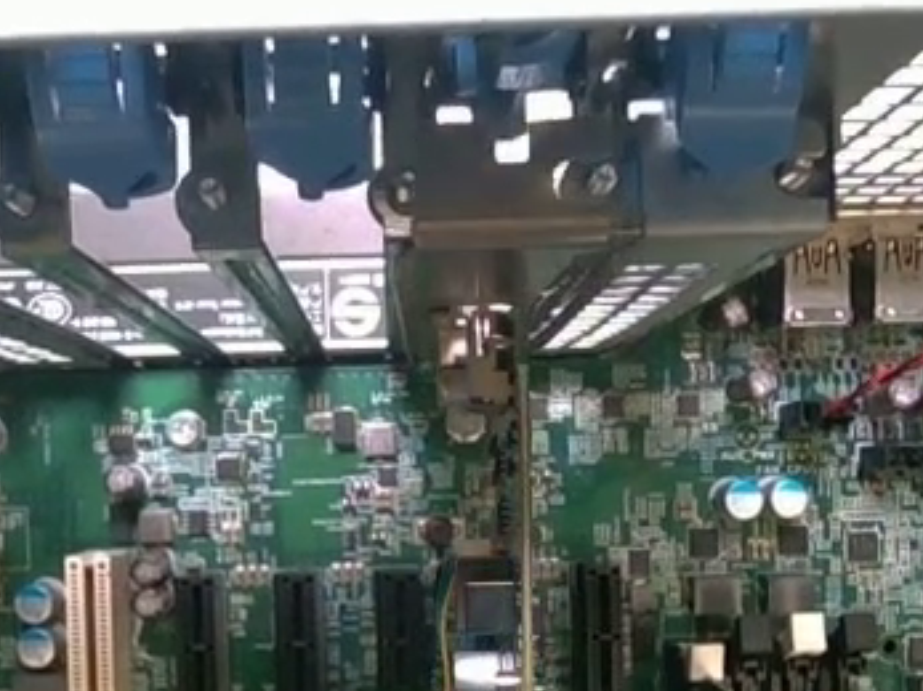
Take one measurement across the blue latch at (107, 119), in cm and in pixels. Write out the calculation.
True size: about 1.2 cm
Edges: (38, 137), (164, 106)
Apparent size = sqrt((164 - 38)^2 + (137 - 106)^2) = 130 px
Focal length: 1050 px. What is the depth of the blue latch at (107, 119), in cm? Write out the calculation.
Distance = focal length * true size / apparent size = 1050 * 1.2 / 130 = 9.7 cm
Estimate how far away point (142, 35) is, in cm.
6.9
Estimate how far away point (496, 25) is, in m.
0.07
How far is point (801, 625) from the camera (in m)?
0.20
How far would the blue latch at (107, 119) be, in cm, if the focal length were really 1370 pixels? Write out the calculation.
Distance = focal length * true size / apparent size = 1370 * 1.2 / 130 = 12.6 cm
